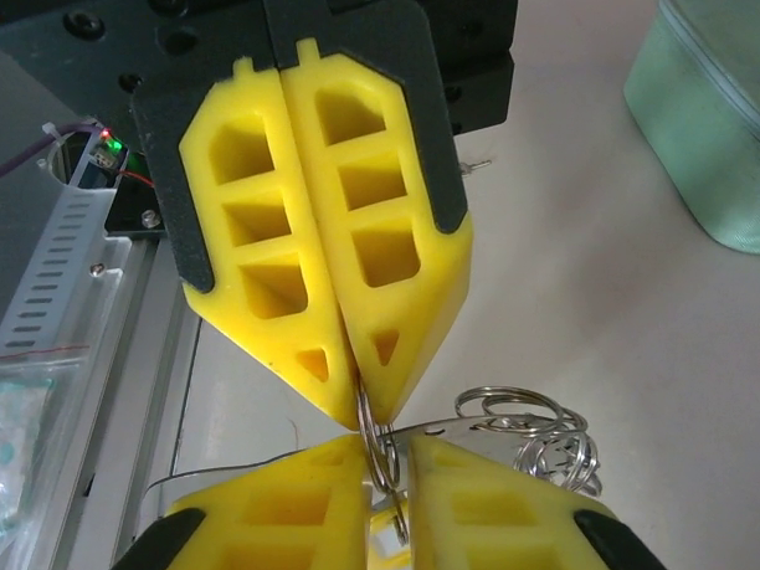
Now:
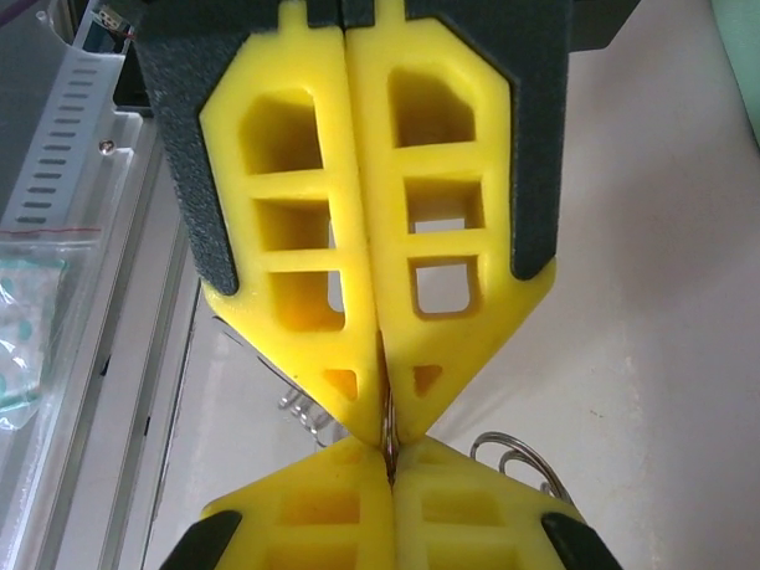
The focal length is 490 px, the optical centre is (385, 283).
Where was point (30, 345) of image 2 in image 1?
[11, 469]
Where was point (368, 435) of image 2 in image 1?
moved
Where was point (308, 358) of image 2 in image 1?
moved
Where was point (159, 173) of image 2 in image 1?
[147, 289]
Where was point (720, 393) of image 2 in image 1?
[712, 447]
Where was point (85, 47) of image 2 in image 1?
[80, 185]
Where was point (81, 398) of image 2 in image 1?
[62, 521]
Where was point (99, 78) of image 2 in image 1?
[92, 210]
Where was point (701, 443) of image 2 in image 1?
[704, 503]
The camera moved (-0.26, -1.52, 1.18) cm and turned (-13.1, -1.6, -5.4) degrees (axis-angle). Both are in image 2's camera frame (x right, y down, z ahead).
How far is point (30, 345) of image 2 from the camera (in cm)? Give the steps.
Same point in image 1: (11, 469)
Lens distortion: small
Without the rotation = (11, 469) rotated by (13.1, 1.6, 5.4) degrees = (40, 315)
Disparity in y = 315 − 345 = -30 px
Pixels from centre = 315 − 283 = 32 px
Depth = (focal length × move down − pixels from centre × move ahead) ÷ disparity = (490 × (-1.52) − 32 × 1.18) ÷ (-30) = (-744.8 − 37.76) ÷ (-30) = -782.56 ÷ (-30) = 26.1 cm
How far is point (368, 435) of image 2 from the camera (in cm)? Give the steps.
Same point in image 1: it moved, so can't triangulate
Estimated depth ≈ 8.1 cm
